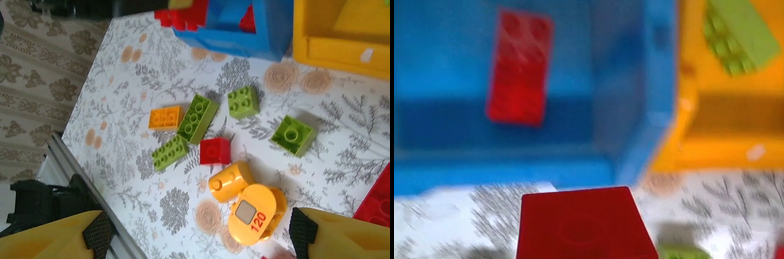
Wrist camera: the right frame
### Which one is more in the foreground, the flat red brick at x=520, y=65 or the red cube brick at x=585, y=253?
The red cube brick

### What's the minimum gripper opening that fits around the flat red brick at x=520, y=65? I need it in inches.
1.2 inches

### What's the length of the vector from the red cube brick at x=585, y=253 to the flat red brick at x=520, y=65? I need it in inches.
5.9 inches

